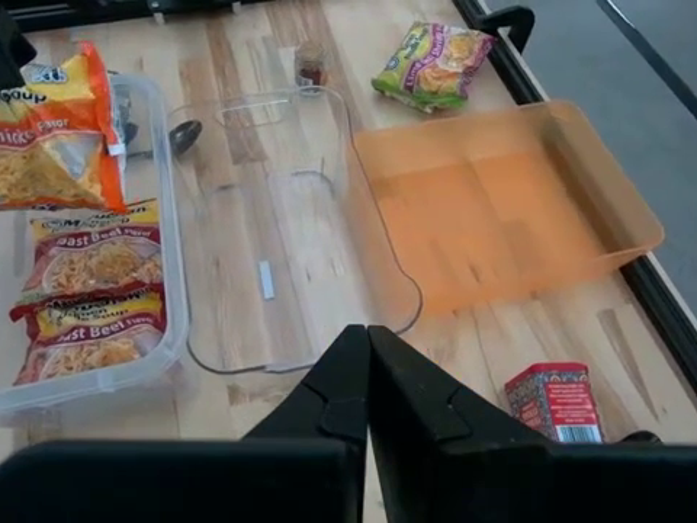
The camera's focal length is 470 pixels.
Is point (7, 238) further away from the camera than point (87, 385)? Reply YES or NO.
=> YES
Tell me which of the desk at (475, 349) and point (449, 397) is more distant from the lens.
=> desk at (475, 349)
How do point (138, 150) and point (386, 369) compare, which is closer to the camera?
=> point (386, 369)
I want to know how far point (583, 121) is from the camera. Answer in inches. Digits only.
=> 20.0
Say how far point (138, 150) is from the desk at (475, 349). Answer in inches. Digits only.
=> 16.5
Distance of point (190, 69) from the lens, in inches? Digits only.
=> 23.6
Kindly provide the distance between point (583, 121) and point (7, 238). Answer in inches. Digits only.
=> 24.0
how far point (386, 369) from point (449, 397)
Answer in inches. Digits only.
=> 0.6
